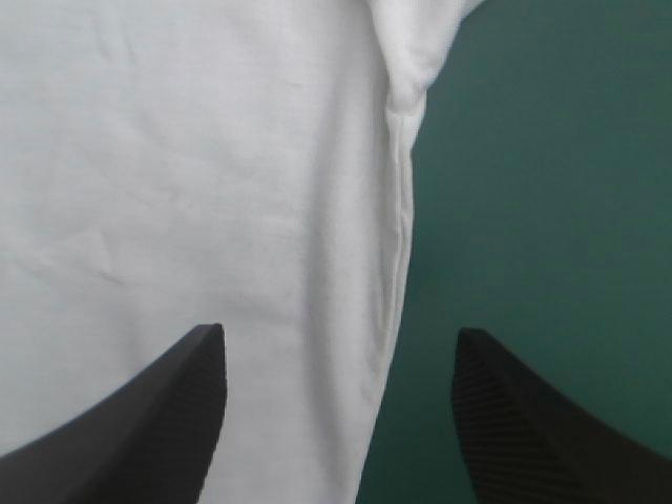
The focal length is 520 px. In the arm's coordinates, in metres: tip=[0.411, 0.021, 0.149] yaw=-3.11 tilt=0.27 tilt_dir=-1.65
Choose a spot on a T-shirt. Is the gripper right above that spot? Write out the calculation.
T-shirt: pixel (189, 159)
Going straight down, the gripper lands at: (331, 297)
Error right in the image ≈ -0.051 m
Error up in the image ≈ 0.049 m
Image right, in the arm's axes = (cos(yaw), sin(yaw)) = (cos(-3.11), sin(-3.11)) = (-1.000, -0.032)
Image up, in the arm's axes = (-sin(yaw), cos(yaw)) = (0.032, -1.000)
Move = error right × image right + error up × image up = -0.051 × (-1.000, -0.032) + 0.049 × (0.032, -1.000) = (0.053, -0.047) m
New position = tip + move = (0.411, 0.021) + (0.053, -0.047) = (0.464, -0.026) m
Length of the move = √(0.053² + (-0.047)²) = 0.071 m
Lined up (within 0.02 m)? 0.071 ≥ 0.02, so no
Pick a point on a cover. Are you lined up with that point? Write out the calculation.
Cover: pixel (352, 231)
Going straight down, the gripper lands at: (331, 297)
Error right in the image ≈ 0.007 m
Error up in the image ≈ 0.025 m
Image right, in the arm's axes = (cos(yaw), sin(yaw)) = (cos(-3.11), sin(-3.11)) = (-1.000, -0.032)
Image up, in the arm's axes = (-sin(yaw), cos(yaw)) = (0.032, -1.000)
Move = error right × image right + error up × image up = 0.007 × (-1.000, -0.032) + 0.025 × (0.032, -1.000) = (-0.006, -0.025) m
New position = tip + move = (0.411, 0.021) + (-0.006, -0.025) = (0.405, -0.004) m
Length of the move = √((-0.006)² + (-0.025)²) = 0.026 m
Lined up (within 0.02 m)? 0.026 ≥ 0.02, so no
